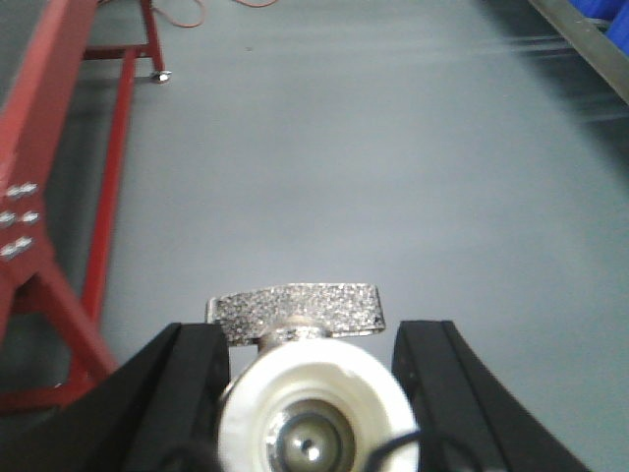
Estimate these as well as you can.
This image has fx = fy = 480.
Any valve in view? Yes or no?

yes

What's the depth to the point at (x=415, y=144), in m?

1.74 metres

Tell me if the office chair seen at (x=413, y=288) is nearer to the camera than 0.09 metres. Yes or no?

This image doesn't seem to have an office chair in it.

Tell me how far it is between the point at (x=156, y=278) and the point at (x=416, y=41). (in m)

1.51 metres

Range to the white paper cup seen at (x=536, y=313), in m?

I can't tell, because I don't see any white paper cup.

